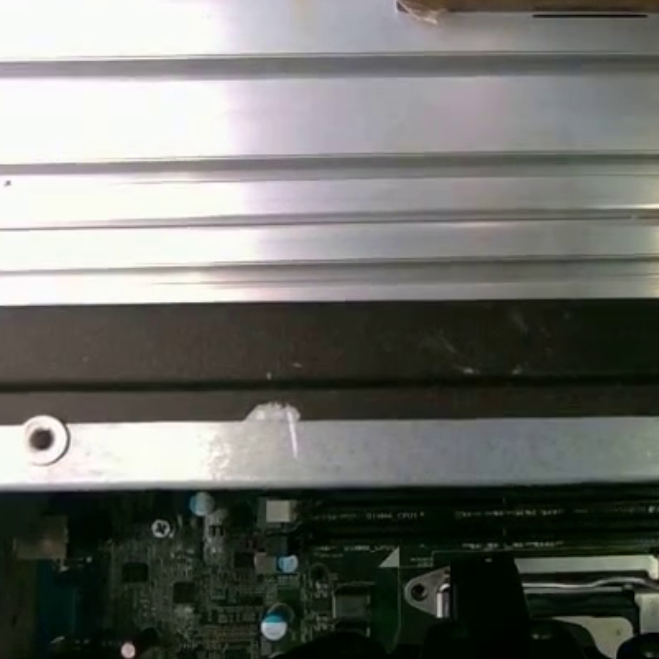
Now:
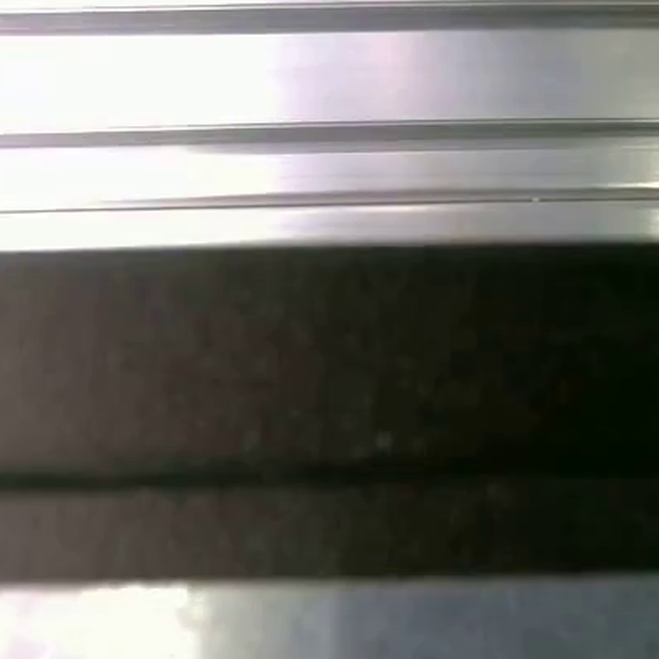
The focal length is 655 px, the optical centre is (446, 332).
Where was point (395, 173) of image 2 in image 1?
[513, 195]
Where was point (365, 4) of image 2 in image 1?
[488, 52]
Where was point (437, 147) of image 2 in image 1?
[548, 173]
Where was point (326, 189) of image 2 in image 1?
[456, 208]
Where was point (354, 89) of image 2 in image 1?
[479, 124]
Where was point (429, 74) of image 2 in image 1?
[542, 112]
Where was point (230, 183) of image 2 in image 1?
[376, 202]
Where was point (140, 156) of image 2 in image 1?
[300, 179]
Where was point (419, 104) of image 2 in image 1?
[534, 137]
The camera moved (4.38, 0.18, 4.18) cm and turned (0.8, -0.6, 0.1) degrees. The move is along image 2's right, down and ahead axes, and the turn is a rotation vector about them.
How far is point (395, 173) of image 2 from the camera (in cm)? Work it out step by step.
Match in image 1: (513, 195)
Lens distortion: small
With the camera's turn undone = (513, 195) rotated by (-0.8, 0.6, -0.1) degrees = (520, 204)
Shift in x = 520 - 395 = 125 px
Pixels from centre = 520 - 446 = 74 px
Depth = (focal length · move right - pixels from centre · move ahead) / shift = (655 · 4.38 - 74 · 4.18) / 125 = (2868.9 - 309.32) / 125 = 2559.58 / 125 = 20.5 cm
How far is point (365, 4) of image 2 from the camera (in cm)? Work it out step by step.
Match in image 1: (488, 52)
Lens distortion: small
With the camera's turn undone = (488, 52) rotated by (-0.8, 0.6, -0.1) degrees = (494, 62)
Shift in x = 494 - 365 = 129 px
Pixels from centre = 494 - 446 = 48 px
Depth = (focal length · move right - pixels from centre · move ahead) / shift = (655 · 4.38 - 48 · 4.18) / 129 = (2868.9 - 200.64) / 129 = 2668.26 / 129 = 20.7 cm
